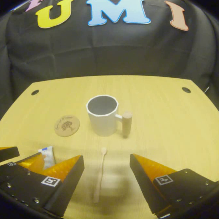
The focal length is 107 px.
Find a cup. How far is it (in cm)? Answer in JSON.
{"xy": [103, 115], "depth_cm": 21.8}
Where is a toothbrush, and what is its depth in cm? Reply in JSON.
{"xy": [98, 189], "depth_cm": 18.7}
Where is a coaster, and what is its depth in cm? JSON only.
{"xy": [67, 126], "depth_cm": 32.0}
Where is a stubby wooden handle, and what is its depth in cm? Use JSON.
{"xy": [126, 124], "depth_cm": 22.5}
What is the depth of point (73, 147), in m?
0.270
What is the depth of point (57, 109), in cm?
38.5
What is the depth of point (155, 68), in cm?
55.5
